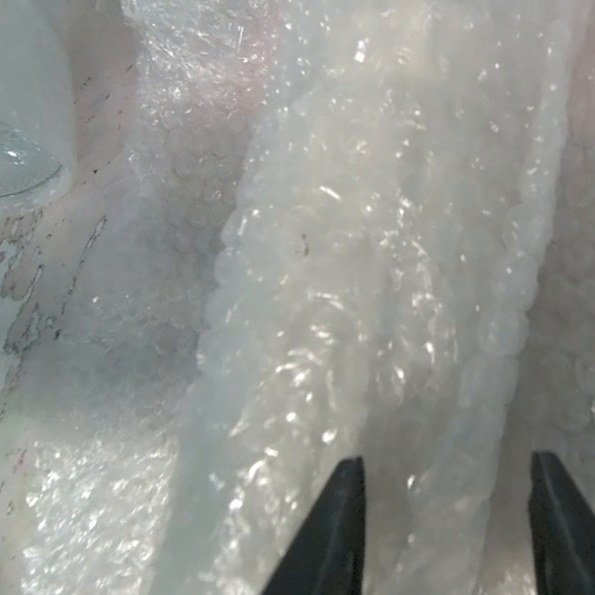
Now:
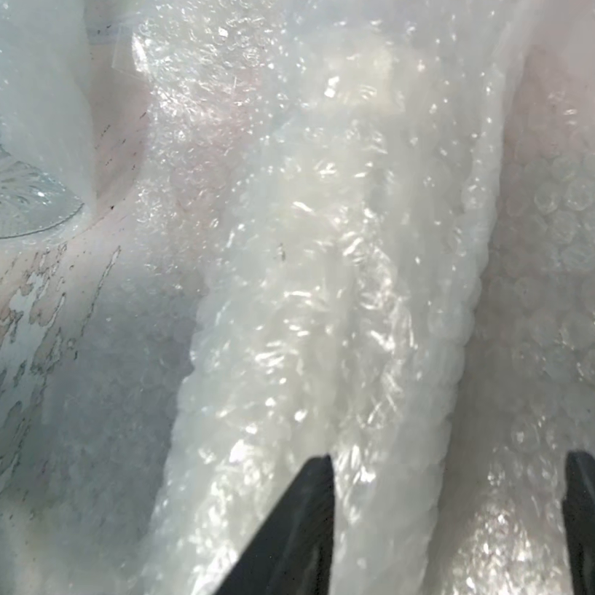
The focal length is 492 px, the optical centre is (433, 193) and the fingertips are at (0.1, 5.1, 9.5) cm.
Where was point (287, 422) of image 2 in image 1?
[313, 444]
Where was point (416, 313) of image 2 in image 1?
[461, 320]
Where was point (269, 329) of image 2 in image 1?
[291, 335]
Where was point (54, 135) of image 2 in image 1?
[26, 87]
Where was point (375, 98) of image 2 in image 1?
[413, 63]
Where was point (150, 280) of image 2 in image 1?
[141, 256]
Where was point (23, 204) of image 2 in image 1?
out of view
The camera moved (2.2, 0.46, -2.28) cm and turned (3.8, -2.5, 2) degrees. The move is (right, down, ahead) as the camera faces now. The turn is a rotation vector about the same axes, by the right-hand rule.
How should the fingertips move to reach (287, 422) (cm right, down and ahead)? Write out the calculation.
Same point in image 1: (313, 444)
Lens distortion: small
Without the rotation = (313, 444) rotated by (-3.8, 2.5, -2) degrees = (341, 488)
Disparity in y = 488 − 422 = 66 px
Pixels from centre = 488 − 193 = 295 px
Depth = (focal length × move down − pixels from centre × move ahead) / disparity = (492 × 0.46 − 295 × (-2.28)) / 66 = (226.32 − (-672.6)) / 66 = 898.92 / 66 = 13.6 cm
Right of the camera ≈ -4.1 cm
Down from the camera ≈ 5.9 cm
From the fingertips = (right, down, depth) − fingertips = (-4.1, 5.9, 13.6) − (0.1, 5.1, 9.5) = (-4.2, 0.8, 4.1) cm
If I closed now, would that point be between the fingertips? no
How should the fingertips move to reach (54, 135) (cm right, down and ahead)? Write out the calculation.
Same point in image 1: (26, 87)
Lens distortion: small
Without the rotation = (26, 87) rotated by (-3.8, 2.5, -2) degrees = (62, 137)
Disparity in x = 62 − 54 = 8 px, too small to triangulate
Depth by eye ≈ 23.5 cm
Right of the camera ≈ -18.2 cm
Down from the camera ≈ -2.6 cm
From the fingertips = (right, down, depth) − fingertips = (-18.2, -2.6, 23.5) − (0.1, 5.1, 9.5) = (-18.3, -7.7, 14.0) cm
If I closed now, would that point be between the fingertips? no
